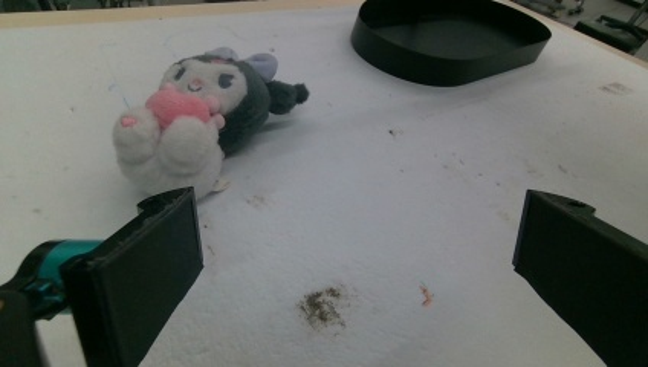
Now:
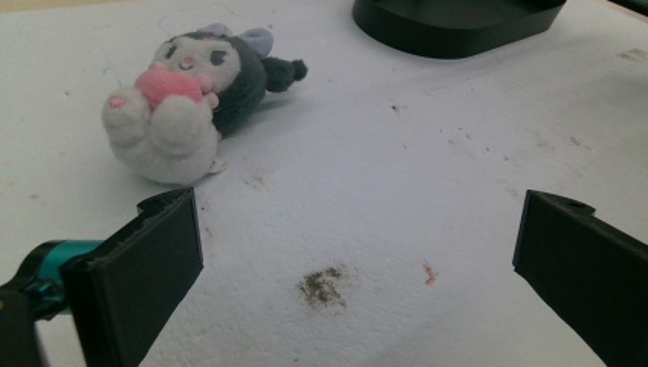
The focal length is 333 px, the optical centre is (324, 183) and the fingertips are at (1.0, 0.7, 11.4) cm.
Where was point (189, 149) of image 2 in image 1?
[196, 168]
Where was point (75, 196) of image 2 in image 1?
[79, 211]
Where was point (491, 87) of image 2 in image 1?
[483, 115]
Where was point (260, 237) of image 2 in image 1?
[261, 256]
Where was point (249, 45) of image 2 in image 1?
[255, 69]
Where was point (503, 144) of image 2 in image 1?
[495, 170]
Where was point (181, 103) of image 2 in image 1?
[190, 123]
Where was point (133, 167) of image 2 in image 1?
[139, 184]
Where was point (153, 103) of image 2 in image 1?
[163, 123]
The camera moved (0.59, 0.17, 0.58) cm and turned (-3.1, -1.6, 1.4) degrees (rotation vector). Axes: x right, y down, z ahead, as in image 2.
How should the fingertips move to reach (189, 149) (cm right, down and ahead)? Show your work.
Match in image 1: (196, 168)
Lens distortion: small
Corrected for the turn = (196, 168) rotated by (3.1, 1.6, -1.4) degrees = (206, 153)
Disparity in x = 206 - 189 = 17 px
Pixels from centre = 206 - 324 = -118 px
Depth = (focal length * move right - pixels from centre * move ahead) / disparity = (333 * 0.59 - (-118) * 0.58) / 17 = (196.47 - (-68.44)) / 17 = 264.91 / 17 = 15.6 cm
Right of the camera = (x - centre x) * depth / focal length = (189 - 324) * 15.6 / 333 = -6.3 cm
Down from the camera = (y - centre y) * depth / focal length = (149 - 183) * 15.6 / 333 = -1.6 cm
From the fingertips = (right, down, depth) - fingertips = (-6.3, -1.6, 15.6) - (1.0, 0.7, 11.4) = (-7.3, -2.3, 4.2) cm
Between the fingers? no
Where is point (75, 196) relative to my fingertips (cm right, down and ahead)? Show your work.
Match in image 1: (79, 211)
Lens distortion: small
Corrected for the turn = (79, 211) rotated by (3.1, 1.6, -1.4) degrees = (94, 198)
Disparity in x = 94 - 75 = 19 px
Pixels from centre = 94 - 324 = -230 px
Depth = (focal length * move right - pixels from centre * move ahead) / disparity = (333 * 0.59 - (-230) * 0.58) / 19 = (196.47 - (-133.4)) / 19 = 329.87 / 19 = 17.4 cm
Right of the camera: about -13.2 cm
Down from the camera: about 0.7 cm
From the fingertips = (right, down, depth) - fingertips = (-13.2, 0.7, 17.4) - (1.0, 0.7, 11.4) = (-14.2, 0.0, 6.0) cm
Between the fingers? no
